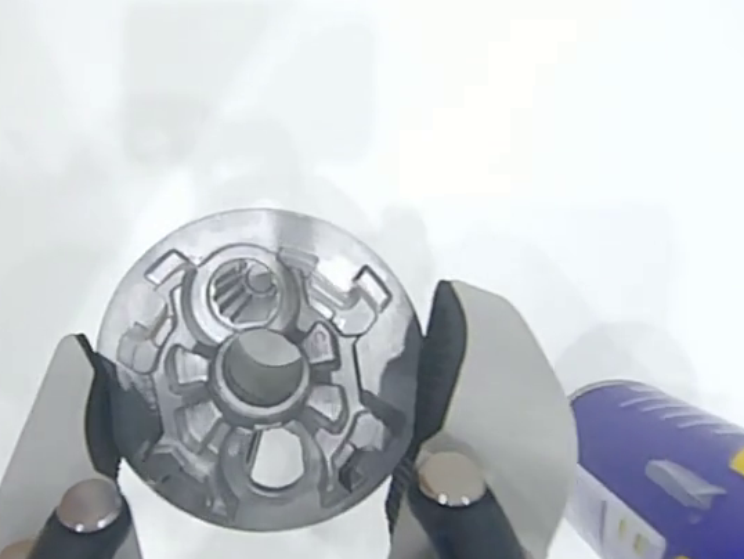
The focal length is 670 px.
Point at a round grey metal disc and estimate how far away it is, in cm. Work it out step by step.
Pixel: (259, 436)
Edges: (231, 212), (299, 527)
Span in the image = √((299 − 231)² + (527 − 212)²) = 322 px
Real span ≈ 5.5 cm
Depth = focal length × real span / span in the image = 670 × 5.5 / 322 = 11.4 cm
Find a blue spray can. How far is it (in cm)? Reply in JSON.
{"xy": [712, 533], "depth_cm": 11.7}
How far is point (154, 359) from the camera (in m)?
0.112
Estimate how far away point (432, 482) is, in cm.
8.5
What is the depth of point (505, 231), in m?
0.185
